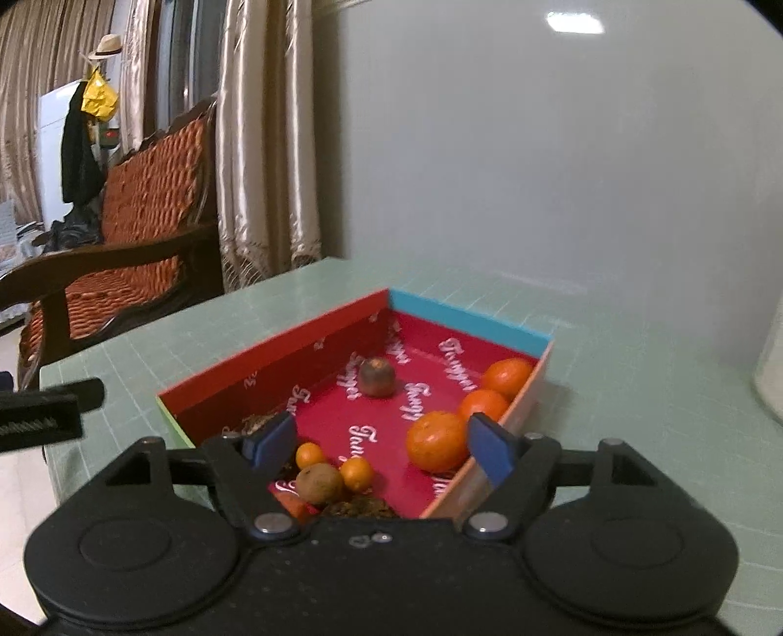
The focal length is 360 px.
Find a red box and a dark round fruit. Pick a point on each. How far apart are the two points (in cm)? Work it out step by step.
Red box: pixel (274, 350), depth ≈ 26.3 cm
Dark round fruit: pixel (377, 378), depth ≈ 28.5 cm
Gap in the image plane ≈ 8.0 cm
Depth gap = 28.5 - 26.3 = 2.2 cm
Straight-line distance = √(gap in the image plane² + depth gap²) = √(8.0² + 2.2²) = 8.3 cm
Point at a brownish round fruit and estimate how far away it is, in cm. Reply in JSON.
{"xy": [319, 484], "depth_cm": 18.3}
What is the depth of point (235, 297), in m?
0.49
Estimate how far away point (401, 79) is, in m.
0.51
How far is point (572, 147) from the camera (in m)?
0.39
